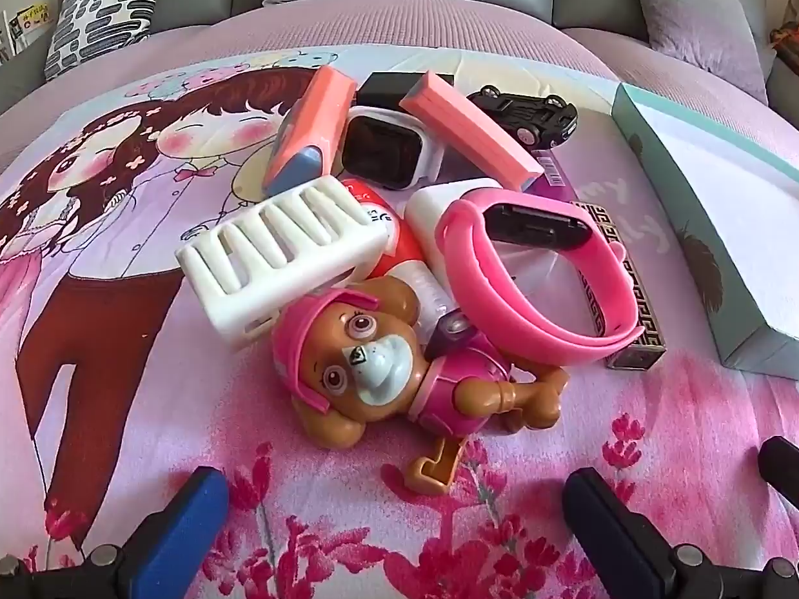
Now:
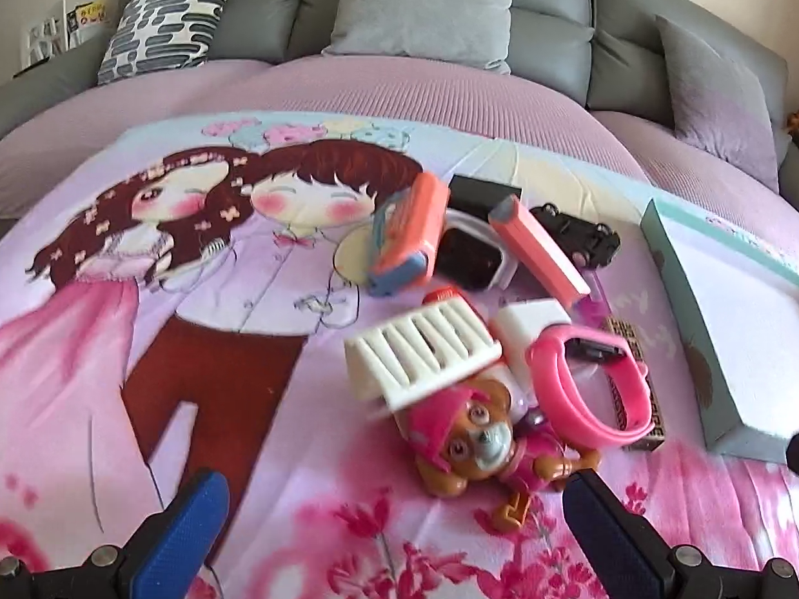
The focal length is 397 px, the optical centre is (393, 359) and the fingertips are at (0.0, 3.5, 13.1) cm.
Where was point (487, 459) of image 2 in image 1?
[374, 389]
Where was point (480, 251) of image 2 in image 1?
[400, 144]
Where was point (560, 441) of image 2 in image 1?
[499, 358]
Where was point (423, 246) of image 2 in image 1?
[314, 140]
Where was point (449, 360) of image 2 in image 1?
[300, 251]
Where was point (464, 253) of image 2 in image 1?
[387, 152]
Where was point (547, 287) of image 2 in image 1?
[481, 166]
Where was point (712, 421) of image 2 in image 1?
[724, 329]
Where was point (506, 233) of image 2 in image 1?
[419, 110]
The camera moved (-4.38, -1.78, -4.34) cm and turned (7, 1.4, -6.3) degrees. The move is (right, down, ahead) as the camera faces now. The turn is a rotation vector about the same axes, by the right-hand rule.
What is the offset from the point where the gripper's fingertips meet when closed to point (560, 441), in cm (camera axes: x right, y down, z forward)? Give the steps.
In image 1: (499, 358)
Lens distortion: too large to triangulate
Depth by eye ≈ 14.5 cm
Right of the camera ≈ 6.6 cm
Down from the camera ≈ 3.3 cm
Offset = (right, down, depth) − fingertips = (6.6, 3.3, 14.5) − (0.0, 3.5, 13.1) = (6.6, -0.2, 1.4) cm
Between the fingers? no
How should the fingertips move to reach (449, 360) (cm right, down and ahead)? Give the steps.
In image 1: (300, 251)
Lens distortion: small
Corrected for the turn = (300, 251) rotated by (-7, -1.4, 6.3) degrees = (302, 291)
Shift in x = 302 − 449 = -147 px
Pixels from centre = 302 − 393 = -91 px
Depth = (focal length × move right − pixels from centre × move ahead) ÷ shift = (397 × (-4.38) − (-91) × (-4.34)) ÷ (-147) = (-1738.86 − 394.94) ÷ (-147) = -2133.8 ÷ (-147) = 14.5 cm
Right of the camera = (x − centre x) × depth ÷ focal length = (449 − 393) × 14.5 ÷ 397 = 2.0 cm
Down from the camera = (y − centre y) × depth ÷ focal length = (360 − 359) × 14.5 ÷ 397 = 0.0 cm
Offset = (right, down, depth) − fingertips = (2.0, 0.0, 14.5) − (0.0, 3.5, 13.1) = (2.0, -3.5, 1.4) cm
Between the fingers? no
